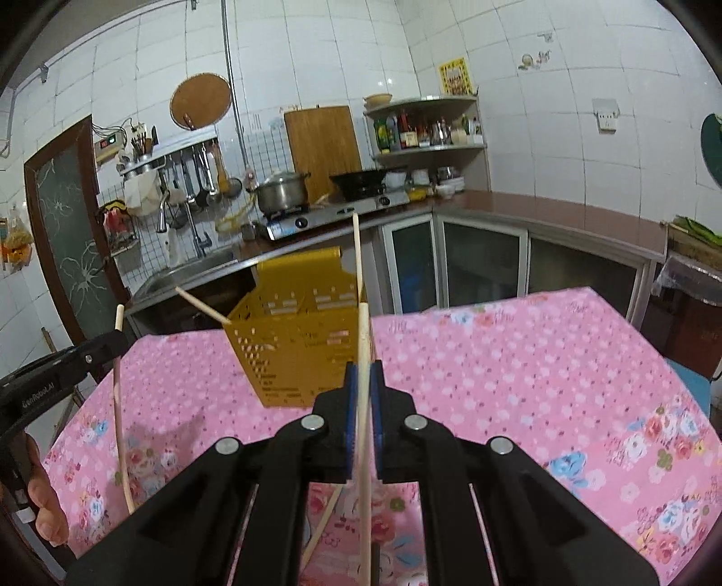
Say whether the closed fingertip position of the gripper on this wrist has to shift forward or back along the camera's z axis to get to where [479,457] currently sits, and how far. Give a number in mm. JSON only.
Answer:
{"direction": "back", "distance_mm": 67}

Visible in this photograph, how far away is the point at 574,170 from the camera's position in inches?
39.53

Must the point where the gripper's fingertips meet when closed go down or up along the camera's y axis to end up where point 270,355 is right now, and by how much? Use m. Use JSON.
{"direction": "down", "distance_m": 0.028}

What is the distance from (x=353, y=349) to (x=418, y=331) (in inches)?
6.89

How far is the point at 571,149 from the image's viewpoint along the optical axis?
964 mm

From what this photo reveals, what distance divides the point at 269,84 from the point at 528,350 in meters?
1.791

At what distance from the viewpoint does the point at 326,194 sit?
1598 millimetres

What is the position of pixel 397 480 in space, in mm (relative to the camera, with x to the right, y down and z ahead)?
(10, 51, 64)

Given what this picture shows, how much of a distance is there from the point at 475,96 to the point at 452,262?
1.097 m

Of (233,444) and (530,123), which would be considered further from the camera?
(530,123)

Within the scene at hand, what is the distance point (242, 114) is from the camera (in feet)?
4.050

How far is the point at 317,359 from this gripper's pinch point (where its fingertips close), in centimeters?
16.2

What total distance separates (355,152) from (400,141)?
29.4 centimetres

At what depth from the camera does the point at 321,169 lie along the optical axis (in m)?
1.545

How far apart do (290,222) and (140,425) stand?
95.9 cm

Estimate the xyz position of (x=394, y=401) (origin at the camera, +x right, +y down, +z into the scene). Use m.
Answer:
(0.011, 0.034, 0.086)

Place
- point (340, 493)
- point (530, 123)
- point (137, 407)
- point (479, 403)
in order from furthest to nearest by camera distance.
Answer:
point (530, 123) > point (137, 407) > point (479, 403) > point (340, 493)

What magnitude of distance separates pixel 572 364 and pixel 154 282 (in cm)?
152.4

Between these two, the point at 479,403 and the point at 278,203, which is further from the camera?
the point at 278,203

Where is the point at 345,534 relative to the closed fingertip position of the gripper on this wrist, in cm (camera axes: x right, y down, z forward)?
(-1.5, 16.4, 3.9)

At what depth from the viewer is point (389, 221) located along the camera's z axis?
1.243 meters

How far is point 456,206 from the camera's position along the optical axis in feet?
4.010

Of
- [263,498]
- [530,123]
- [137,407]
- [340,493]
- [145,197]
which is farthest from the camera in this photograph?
[530,123]

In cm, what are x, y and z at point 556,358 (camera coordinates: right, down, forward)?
(26.0, 8.3, 29.9)

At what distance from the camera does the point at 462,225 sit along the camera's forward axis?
1.190 m

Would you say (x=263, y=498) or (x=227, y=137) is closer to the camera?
(x=263, y=498)

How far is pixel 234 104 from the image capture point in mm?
1174
